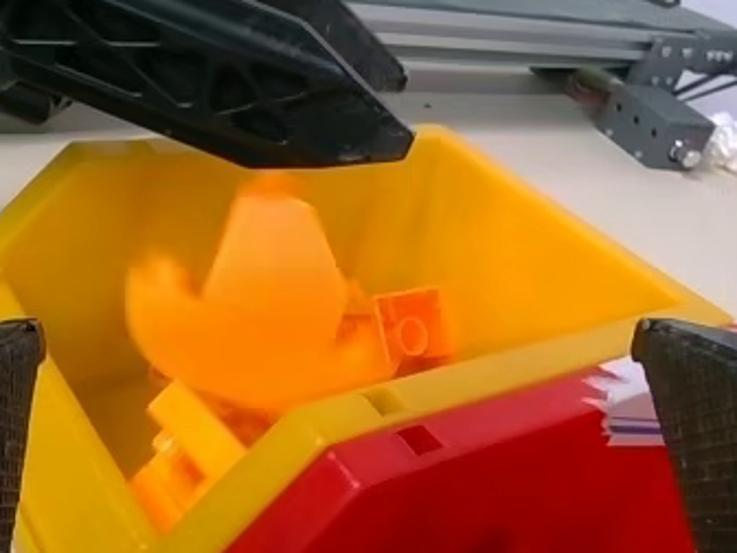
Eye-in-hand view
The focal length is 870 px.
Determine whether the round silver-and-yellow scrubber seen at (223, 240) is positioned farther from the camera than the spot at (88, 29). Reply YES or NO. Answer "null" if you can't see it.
null
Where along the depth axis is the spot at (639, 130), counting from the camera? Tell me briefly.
It's about 23.3 inches away.
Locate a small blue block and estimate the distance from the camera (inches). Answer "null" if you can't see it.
null
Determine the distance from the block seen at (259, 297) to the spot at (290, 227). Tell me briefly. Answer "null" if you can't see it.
Around 0.8 inches.
